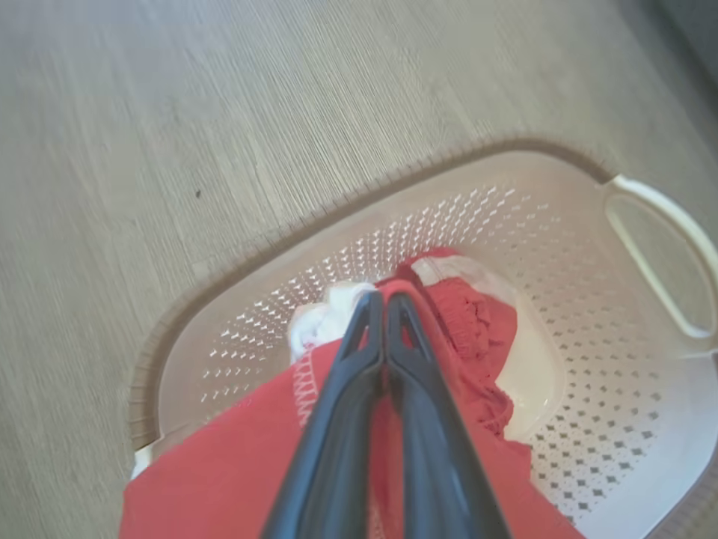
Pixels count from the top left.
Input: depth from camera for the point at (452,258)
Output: It's 30.9 centimetres away.
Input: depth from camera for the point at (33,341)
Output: It's 33.7 centimetres away.
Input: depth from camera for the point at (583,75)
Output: It's 38.7 centimetres away.
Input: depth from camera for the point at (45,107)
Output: It's 37.6 centimetres away.
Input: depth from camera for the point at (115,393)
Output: It's 32.9 centimetres away.
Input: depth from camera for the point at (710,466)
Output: It's 17.2 centimetres away.
